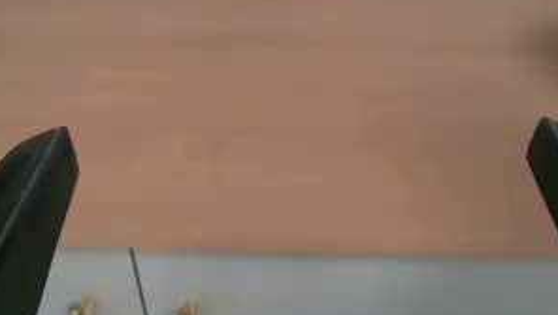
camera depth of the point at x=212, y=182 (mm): 435
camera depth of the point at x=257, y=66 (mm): 559
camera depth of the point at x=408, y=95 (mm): 526
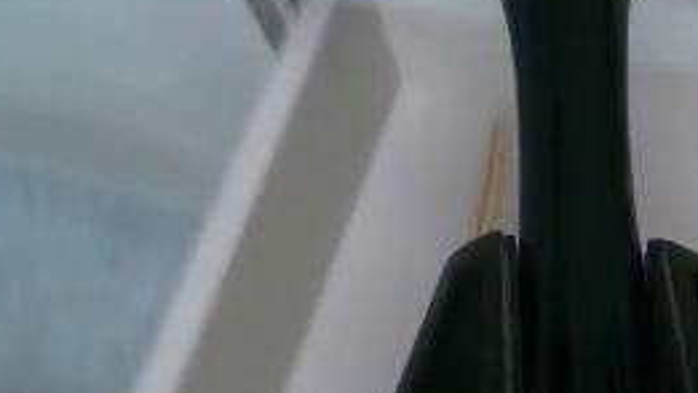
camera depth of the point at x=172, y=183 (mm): 866
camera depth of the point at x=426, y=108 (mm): 605
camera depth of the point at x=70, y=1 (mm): 540
